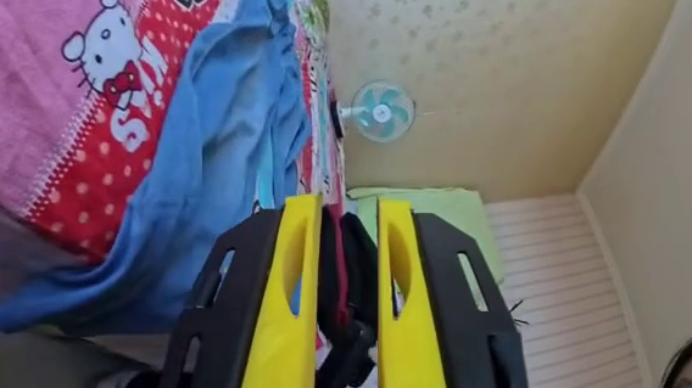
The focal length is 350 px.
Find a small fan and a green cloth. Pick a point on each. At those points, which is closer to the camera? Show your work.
Small fan: at (383, 111), depth ≈ 188.0 cm
Green cloth: at (464, 208), depth ≈ 276.1 cm
Depths: 188.0 < 276.1
Closer: small fan
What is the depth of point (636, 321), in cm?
238.6
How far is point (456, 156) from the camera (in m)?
2.589
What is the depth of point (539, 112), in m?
2.276
